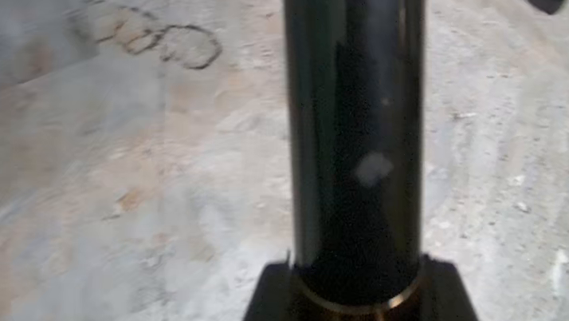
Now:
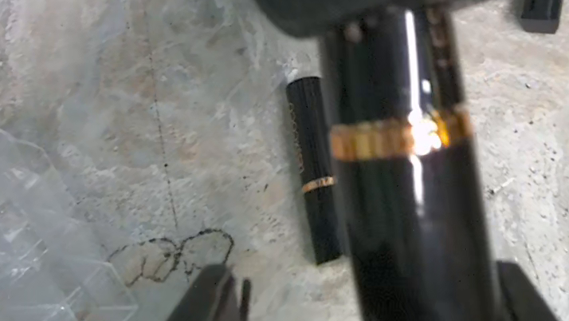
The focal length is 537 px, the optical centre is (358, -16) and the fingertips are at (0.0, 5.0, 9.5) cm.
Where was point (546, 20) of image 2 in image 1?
[552, 0]
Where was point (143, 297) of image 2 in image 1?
[108, 60]
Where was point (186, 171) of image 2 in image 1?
out of view
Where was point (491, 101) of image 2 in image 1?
[482, 42]
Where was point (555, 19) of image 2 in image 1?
[558, 5]
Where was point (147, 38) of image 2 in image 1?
out of view
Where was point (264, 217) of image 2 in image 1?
[257, 43]
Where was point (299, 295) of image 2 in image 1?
[269, 128]
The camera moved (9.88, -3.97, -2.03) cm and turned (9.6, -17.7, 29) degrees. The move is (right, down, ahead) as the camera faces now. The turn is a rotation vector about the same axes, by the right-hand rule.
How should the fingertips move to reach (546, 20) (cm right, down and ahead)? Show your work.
Match in image 1: (552, 0)
Lens distortion: small
Corrected for the turn = (552, 0) rotated by (-9.6, 17.7, -29) degrees = (768, -63)
Disparity in x = 768 − 546 = 222 px
Pixels from centre = 768 − 358 = 410 px
Depth = (focal length × move right − pixels from centre × move ahead) ÷ disparity = (537 × 9.88 − 410 × (-2.03)) ÷ 222 = (5305.56 − (-832.3)) ÷ 222 = 6137.86 ÷ 222 = 27.6 cm
Right of the camera ≈ 9.7 cm
Down from the camera ≈ 1.7 cm
Offset = (right, down, depth) − fingertips = (9.7, 1.7, 27.6) − (0.0, 5.0, 9.5) = (9.7, -3.3, 18.1) cm
Would the fingertips close on that exact spot? no
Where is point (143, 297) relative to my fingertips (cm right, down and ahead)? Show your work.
Match in image 1: (108, 60)
Lens distortion: small
Corrected for the turn = (108, 60) rotated by (-9.6, 17.7, -29) degrees = (362, 213)
Disparity in x = 362 − 143 = 219 px
Pixels from centre = 362 − 358 = 4 px
Depth = (focal length × move right − pixels from centre × move ahead) ÷ disparity = (537 × 9.88 − 4 × (-2.03)) ÷ 219 = (5305.56 − (-8.12)) ÷ 219 = 5313.68 ÷ 219 = 24.3 cm
Right of the camera ≈ -9.7 cm
Down from the camera ≈ 13.2 cm
Offset = (right, down, depth) − fingertips = (-9.7, 13.2, 24.3) − (0.0, 5.0, 9.5) = (-9.7, 8.2, 14.8) cm
Would the fingertips close on that exact spot? no
